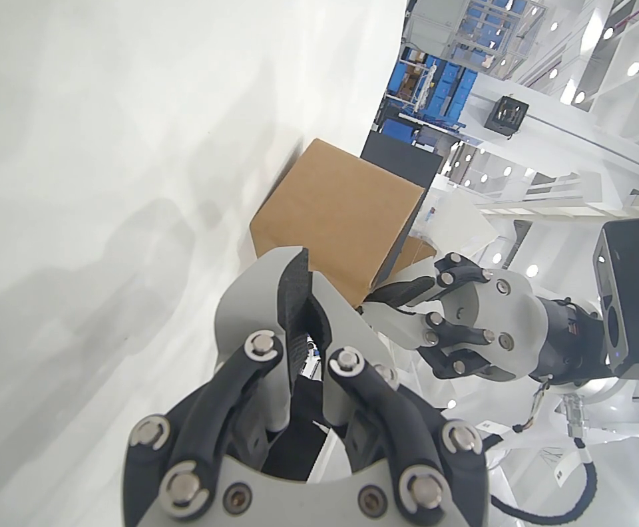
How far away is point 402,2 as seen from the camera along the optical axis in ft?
1.259

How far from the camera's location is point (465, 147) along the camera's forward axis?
742.2cm

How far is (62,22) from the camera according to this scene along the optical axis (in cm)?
5.3

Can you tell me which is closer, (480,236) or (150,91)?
(150,91)

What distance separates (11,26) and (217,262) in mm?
126

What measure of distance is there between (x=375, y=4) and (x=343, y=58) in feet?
0.244

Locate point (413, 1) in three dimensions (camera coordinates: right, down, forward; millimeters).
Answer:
(1498, -4192, 5120)

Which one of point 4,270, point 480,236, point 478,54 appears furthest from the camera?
point 478,54

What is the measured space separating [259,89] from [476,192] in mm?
8432

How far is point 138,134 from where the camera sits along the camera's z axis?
0.267 ft

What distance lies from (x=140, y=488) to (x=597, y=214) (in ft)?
29.388

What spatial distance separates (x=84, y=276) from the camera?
81mm

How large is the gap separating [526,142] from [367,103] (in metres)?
8.091

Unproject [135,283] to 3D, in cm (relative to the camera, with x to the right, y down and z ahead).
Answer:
(-6.2, 0.7, 10.3)

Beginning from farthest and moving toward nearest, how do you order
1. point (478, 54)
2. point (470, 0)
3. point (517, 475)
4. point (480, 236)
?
point (517, 475)
point (478, 54)
point (470, 0)
point (480, 236)

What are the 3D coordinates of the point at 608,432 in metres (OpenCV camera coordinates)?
(0.209, 0.122, 0.218)

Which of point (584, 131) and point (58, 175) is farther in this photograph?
point (584, 131)

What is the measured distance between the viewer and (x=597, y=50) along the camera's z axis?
6236 millimetres

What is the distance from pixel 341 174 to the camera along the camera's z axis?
0.652ft

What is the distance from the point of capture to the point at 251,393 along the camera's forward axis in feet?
0.253

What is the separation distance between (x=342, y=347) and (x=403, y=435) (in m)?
0.026

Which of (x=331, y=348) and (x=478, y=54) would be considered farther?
(x=478, y=54)

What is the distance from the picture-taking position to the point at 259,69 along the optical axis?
131 mm
